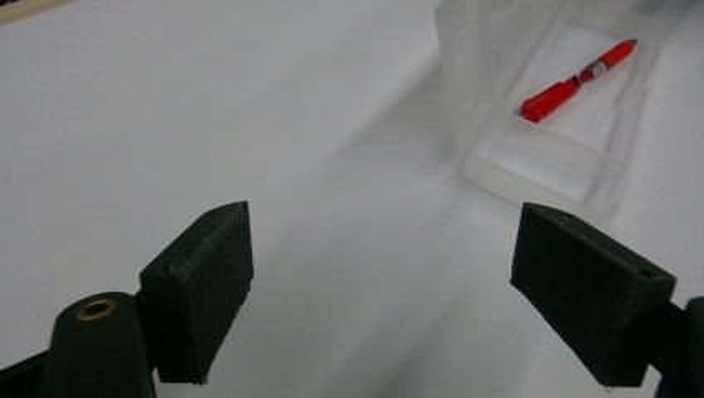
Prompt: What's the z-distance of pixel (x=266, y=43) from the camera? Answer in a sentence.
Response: The distance from the camera to pixel (x=266, y=43) is 27.4 cm.

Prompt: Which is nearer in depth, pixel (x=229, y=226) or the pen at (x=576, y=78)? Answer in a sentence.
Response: Of pixel (x=229, y=226) and the pen at (x=576, y=78), the lower depth value goes to pixel (x=229, y=226).

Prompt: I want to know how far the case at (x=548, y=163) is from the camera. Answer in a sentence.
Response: In camera coordinates, the case at (x=548, y=163) has a depth of 21.0 cm.

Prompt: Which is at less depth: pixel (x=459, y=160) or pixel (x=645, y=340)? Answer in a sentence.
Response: Looking at pixel (x=459, y=160) and pixel (x=645, y=340), the camera sits closer to pixel (x=645, y=340).

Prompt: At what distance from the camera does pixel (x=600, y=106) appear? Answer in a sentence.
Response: Looking through the camera, pixel (x=600, y=106) is about 24.1 cm away.

